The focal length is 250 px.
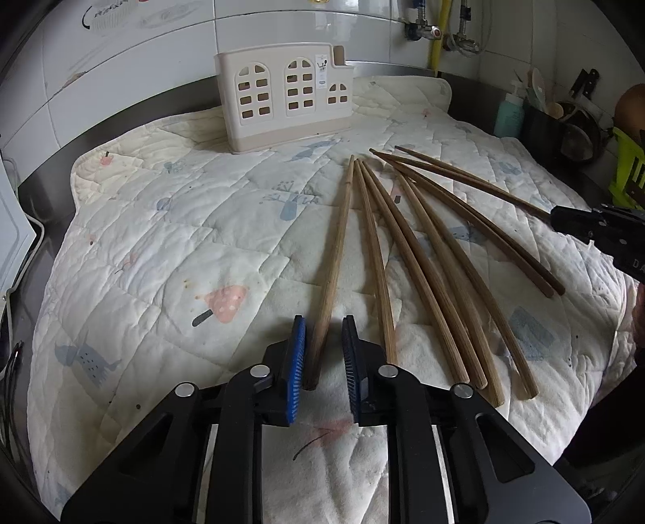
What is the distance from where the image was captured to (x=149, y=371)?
0.339 ft

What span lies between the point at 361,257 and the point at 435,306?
0.057 m

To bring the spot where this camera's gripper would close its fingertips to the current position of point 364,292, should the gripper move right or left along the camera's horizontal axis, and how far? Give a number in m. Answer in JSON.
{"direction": "right", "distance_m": 0.023}

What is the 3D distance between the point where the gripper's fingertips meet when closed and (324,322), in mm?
5

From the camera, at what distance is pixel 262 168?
0.840ft

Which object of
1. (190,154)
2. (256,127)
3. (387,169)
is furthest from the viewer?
(190,154)

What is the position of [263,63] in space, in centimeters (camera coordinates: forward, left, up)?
(22.1, 7.3, 23.5)

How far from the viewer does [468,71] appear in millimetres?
430

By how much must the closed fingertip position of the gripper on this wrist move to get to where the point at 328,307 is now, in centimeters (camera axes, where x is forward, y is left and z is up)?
(0.2, -0.2, 1.0)

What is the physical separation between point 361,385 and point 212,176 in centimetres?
26.5

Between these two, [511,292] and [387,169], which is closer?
[511,292]

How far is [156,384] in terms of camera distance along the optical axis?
99 millimetres

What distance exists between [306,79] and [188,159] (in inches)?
7.86

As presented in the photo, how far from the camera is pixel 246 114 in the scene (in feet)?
0.860

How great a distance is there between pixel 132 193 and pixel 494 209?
42.8cm

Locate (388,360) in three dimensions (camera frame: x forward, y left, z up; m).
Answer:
(0.109, -0.030, -0.048)

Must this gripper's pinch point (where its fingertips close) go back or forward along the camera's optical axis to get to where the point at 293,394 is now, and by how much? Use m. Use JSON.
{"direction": "back", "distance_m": 0.061}

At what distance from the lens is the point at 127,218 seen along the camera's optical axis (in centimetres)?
20.8

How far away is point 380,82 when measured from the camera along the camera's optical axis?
37.3cm

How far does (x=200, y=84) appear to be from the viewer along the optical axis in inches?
10.86

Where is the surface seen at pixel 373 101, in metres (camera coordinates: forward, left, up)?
(0.396, -0.091, 0.301)

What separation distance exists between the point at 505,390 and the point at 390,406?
3.31 inches

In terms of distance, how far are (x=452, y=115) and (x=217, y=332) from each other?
26.52 inches

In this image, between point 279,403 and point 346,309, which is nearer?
point 279,403

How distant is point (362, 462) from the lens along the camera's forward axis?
0.079 m

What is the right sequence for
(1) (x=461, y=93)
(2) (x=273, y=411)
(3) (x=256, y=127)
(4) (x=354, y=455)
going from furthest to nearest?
1. (1) (x=461, y=93)
2. (3) (x=256, y=127)
3. (4) (x=354, y=455)
4. (2) (x=273, y=411)

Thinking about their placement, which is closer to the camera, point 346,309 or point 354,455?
point 354,455
